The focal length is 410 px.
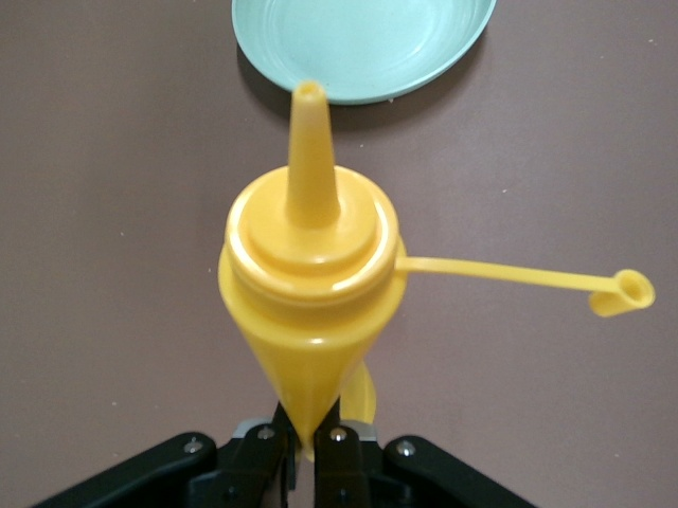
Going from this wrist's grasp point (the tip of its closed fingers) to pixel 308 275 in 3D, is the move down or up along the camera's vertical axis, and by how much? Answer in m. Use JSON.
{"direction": "up", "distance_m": 0.055}

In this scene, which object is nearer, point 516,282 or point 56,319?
point 516,282

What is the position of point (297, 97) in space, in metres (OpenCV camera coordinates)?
(-0.010, -0.036, 0.093)

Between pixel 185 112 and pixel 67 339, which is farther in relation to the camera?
pixel 185 112

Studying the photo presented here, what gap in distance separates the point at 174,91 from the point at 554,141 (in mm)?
294

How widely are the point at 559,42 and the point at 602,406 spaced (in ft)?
0.810

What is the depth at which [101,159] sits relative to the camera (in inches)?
13.00

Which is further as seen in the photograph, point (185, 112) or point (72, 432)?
point (185, 112)

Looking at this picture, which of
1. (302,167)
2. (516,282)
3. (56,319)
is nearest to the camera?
(302,167)

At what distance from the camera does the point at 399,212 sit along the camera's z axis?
0.277 metres

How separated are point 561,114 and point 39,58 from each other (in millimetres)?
443

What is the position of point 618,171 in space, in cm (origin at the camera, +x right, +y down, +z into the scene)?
(17.8, -5.4, 26.1)

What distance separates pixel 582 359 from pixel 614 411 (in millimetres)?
31

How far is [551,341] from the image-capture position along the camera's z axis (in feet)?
0.790

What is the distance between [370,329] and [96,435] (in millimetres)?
251

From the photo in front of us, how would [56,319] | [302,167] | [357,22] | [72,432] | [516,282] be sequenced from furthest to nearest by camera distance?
[357,22], [56,319], [72,432], [516,282], [302,167]

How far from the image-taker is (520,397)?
0.773 feet

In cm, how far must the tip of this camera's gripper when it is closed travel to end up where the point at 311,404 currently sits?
4.0

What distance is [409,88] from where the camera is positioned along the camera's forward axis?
27.5 centimetres

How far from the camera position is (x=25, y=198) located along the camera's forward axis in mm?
332

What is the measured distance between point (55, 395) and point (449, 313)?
274 mm

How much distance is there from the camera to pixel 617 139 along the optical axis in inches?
10.49

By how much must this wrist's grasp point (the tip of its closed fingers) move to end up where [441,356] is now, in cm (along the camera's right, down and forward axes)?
(7.1, 0.1, 8.5)

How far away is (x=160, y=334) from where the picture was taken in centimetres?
28.2

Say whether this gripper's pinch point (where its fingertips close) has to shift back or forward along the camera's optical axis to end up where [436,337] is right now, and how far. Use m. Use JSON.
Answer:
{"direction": "forward", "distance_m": 0.088}

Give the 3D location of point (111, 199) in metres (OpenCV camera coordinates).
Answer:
(-0.180, -0.044, 0.318)

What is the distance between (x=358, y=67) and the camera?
0.307m
